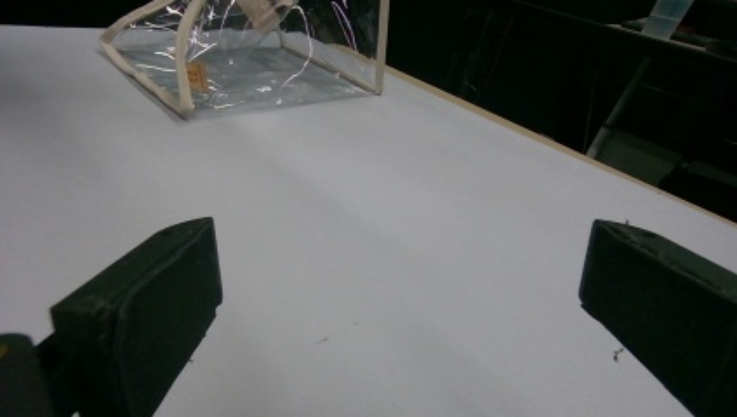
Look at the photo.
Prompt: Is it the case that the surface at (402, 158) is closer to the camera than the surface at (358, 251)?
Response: No

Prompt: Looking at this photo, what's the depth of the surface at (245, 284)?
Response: 19 centimetres

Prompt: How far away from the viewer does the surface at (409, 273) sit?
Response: 22 centimetres

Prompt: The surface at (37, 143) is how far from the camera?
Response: 26 centimetres

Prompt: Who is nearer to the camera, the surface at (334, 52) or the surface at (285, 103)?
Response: The surface at (285, 103)

